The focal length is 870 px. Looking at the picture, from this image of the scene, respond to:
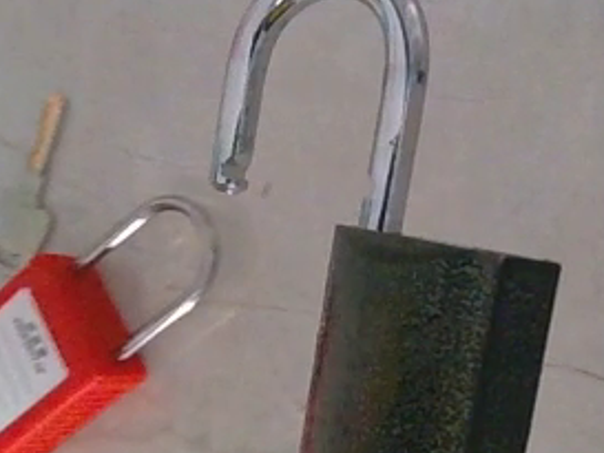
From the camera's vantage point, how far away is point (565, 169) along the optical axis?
185 millimetres

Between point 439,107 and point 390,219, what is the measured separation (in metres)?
0.110

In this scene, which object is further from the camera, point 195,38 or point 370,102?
point 195,38

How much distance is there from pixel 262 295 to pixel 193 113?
0.052 meters

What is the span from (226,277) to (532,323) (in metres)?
0.153

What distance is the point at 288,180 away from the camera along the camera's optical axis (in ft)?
0.712

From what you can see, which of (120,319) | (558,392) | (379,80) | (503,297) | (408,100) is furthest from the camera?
(120,319)

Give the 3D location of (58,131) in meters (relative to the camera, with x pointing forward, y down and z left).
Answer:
(0.255, -0.026, 0.068)

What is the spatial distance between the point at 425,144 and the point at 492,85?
0.020 m

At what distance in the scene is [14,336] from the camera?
0.226 metres

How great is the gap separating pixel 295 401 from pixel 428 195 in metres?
0.058

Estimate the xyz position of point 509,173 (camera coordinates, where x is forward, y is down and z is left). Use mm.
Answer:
(190, -11, -46)

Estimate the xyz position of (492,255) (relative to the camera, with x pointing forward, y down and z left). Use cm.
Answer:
(7.3, 0.2, -1.6)

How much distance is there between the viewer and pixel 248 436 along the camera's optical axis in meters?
0.213

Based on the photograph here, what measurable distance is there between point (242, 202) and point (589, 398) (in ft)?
0.321

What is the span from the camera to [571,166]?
0.184 meters

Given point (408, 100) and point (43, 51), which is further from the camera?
point (43, 51)

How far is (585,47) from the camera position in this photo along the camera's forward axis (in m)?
0.187

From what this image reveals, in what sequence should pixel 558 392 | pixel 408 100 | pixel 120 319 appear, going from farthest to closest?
pixel 120 319
pixel 558 392
pixel 408 100

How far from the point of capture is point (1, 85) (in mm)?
268

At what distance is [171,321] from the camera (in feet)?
0.742

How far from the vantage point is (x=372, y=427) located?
8.1 cm

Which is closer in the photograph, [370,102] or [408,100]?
[408,100]
